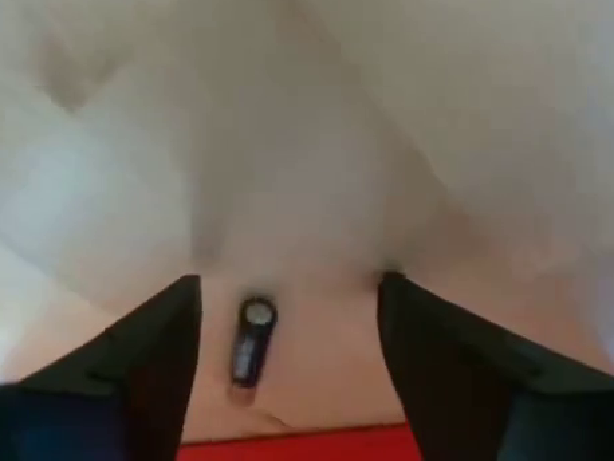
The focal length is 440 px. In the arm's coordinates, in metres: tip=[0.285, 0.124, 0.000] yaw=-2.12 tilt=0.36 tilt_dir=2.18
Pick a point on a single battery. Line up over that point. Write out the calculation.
Single battery: pixel (254, 339)
Where the gripper would land: (297, 289)
Offset right in the image ~ -0.011 m
Offset up in the image ~ -0.017 m
Image right, in the arm's axes = (cos(yaw), sin(yaw)) = (cos(-2.12), sin(-2.12)) = (-0.522, -0.853)
Image up, in the arm's axes = (-sin(yaw), cos(yaw)) = (0.853, -0.522)
Move = offset right * image right + offset up * image up = -0.011 * (-0.522, -0.853) + (-0.017) * (0.853, -0.522) = (-0.009, 0.018) m
Goal = tip + move = (0.285, 0.124) + (-0.009, 0.018) = (0.276, 0.142) m
Length of the move = sqrt((-0.009)**2 + 0.018**2) = 0.02012 m
Lined up before the move (within 0.02 m)? 0.02012 >= 0.02, so no
